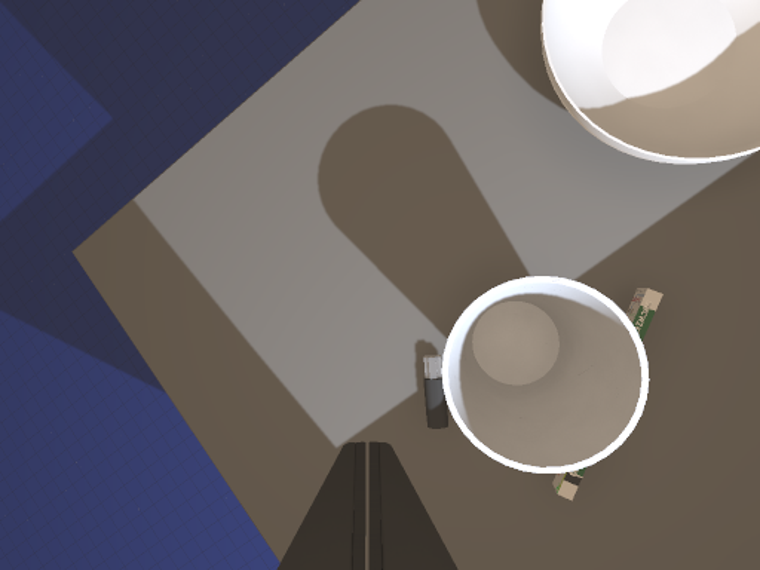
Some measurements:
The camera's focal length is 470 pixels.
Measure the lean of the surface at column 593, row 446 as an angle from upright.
8°
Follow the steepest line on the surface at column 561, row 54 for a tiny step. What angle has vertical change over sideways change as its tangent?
38°
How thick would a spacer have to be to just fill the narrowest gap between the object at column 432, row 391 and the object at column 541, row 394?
1.8 cm
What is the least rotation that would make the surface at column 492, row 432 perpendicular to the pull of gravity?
83°
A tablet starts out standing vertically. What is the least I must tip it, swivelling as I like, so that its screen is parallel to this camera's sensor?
80°
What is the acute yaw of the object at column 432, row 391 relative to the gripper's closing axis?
85°
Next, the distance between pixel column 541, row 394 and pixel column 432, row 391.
7.1 cm
